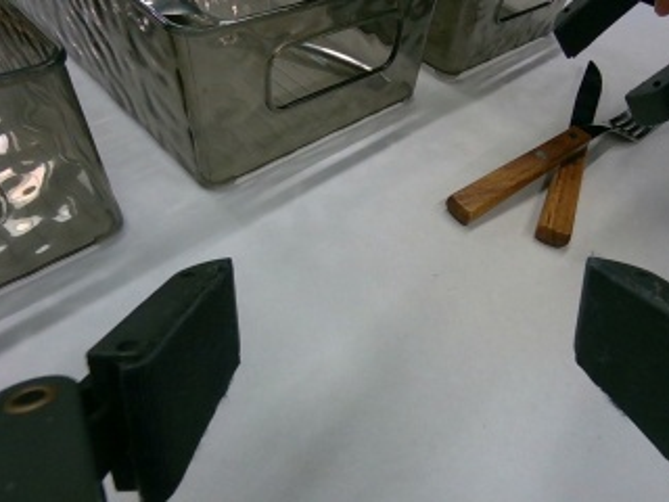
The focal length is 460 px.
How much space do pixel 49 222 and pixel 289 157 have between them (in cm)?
11.1

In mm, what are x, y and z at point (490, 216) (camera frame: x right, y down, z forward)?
(79, -17, 223)

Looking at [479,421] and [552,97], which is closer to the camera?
[479,421]

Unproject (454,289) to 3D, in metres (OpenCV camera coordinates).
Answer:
(0.052, 0.017, 0.193)

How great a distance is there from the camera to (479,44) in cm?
29.5

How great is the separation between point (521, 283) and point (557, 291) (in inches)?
0.65

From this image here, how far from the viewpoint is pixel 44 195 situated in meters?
0.164

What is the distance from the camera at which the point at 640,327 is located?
0.225 ft

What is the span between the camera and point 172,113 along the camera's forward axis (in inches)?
7.91

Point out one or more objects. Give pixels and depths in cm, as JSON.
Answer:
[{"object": "fork", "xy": [561, 195], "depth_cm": 22.4}]

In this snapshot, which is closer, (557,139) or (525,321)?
(525,321)

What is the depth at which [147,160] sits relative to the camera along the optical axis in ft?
0.751

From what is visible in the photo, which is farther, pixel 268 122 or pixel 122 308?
pixel 268 122

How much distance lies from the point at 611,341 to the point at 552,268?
0.463 feet

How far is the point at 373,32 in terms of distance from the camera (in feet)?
0.768

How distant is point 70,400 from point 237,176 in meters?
0.168

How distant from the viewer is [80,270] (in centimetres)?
18.6

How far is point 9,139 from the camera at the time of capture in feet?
0.473
